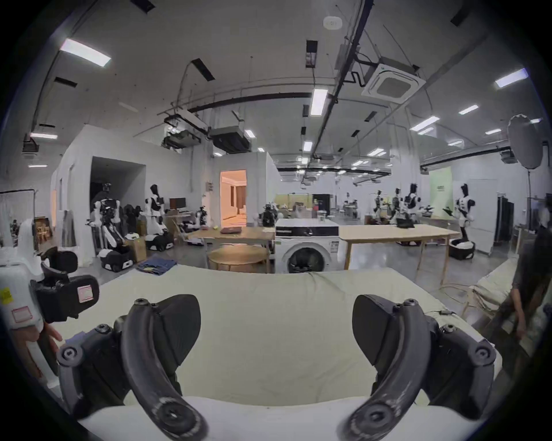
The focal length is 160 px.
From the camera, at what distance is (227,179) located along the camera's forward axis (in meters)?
6.504

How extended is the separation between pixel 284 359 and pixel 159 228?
12.714ft

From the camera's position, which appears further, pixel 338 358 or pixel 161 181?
pixel 161 181

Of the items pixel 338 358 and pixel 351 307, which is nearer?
pixel 338 358

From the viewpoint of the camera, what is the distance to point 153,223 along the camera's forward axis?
313.1 centimetres

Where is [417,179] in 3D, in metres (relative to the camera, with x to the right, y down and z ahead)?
(5.457, -1.612, 4.626)

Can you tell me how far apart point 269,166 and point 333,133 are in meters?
4.413

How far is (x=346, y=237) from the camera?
140.4 centimetres

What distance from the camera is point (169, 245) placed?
10.760 feet

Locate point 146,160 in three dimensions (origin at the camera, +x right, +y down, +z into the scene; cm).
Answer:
(-393.4, -181.6, 372.0)

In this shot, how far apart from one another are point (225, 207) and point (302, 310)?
252.29 inches

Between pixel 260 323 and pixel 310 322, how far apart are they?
0.203m

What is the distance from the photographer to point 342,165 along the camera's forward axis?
312.41 inches

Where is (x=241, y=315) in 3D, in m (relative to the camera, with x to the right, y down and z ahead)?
(-0.149, 0.414, 0.627)

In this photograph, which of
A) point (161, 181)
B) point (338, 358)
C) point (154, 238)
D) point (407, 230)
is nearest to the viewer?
point (338, 358)

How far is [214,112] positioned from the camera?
5.221 m

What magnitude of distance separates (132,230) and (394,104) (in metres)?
9.730

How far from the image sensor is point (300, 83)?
10.302ft

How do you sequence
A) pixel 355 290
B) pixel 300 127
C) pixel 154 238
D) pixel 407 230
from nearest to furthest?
1. pixel 355 290
2. pixel 407 230
3. pixel 154 238
4. pixel 300 127

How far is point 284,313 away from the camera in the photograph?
0.649 metres

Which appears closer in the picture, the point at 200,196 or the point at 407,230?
the point at 407,230

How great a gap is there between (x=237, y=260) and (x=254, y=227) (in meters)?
0.467

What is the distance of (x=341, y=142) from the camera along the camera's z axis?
7.982 m
